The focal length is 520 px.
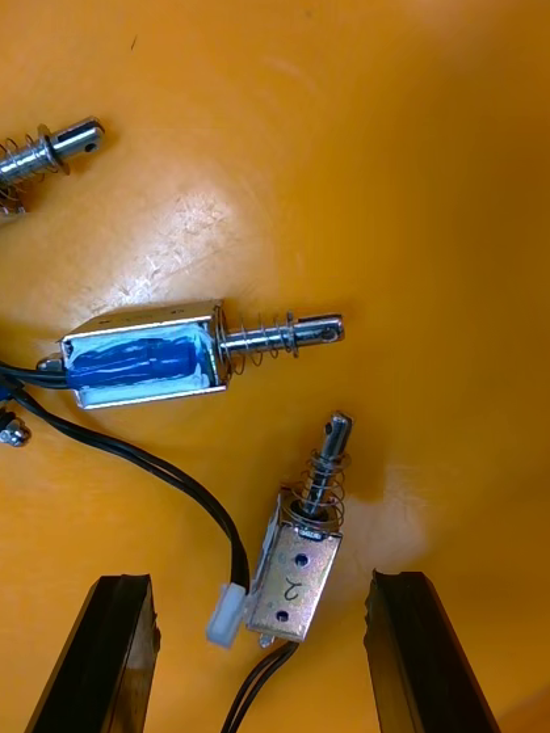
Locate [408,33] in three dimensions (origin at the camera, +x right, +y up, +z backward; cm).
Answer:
(2.5, 6.1, -9.2)

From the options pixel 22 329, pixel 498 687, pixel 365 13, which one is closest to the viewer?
pixel 365 13

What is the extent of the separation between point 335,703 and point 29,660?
0.083 metres

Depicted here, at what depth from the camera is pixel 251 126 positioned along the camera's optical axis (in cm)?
9.7

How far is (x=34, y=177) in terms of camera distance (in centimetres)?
10.1

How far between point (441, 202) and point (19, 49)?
8.7cm

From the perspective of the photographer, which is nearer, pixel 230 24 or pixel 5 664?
pixel 230 24

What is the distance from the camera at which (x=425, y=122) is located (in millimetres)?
96

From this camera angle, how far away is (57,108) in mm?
98

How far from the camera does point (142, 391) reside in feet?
0.325

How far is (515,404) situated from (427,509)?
0.031m

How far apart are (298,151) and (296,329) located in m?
0.035

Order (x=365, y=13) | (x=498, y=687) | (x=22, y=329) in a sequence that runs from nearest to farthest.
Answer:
(x=365, y=13)
(x=22, y=329)
(x=498, y=687)

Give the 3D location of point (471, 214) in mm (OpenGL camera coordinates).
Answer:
(39, 30, -100)

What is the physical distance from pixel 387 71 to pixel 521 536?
0.345ft

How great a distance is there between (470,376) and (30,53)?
0.360 feet

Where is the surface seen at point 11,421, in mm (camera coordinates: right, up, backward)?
(-56, -12, -108)

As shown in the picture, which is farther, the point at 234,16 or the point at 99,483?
the point at 99,483

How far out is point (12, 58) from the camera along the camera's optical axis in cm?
9.6

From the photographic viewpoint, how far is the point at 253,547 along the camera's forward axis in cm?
12.5

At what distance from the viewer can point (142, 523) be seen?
0.410 ft

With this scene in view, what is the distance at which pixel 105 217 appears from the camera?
10.4 centimetres

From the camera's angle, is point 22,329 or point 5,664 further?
point 5,664
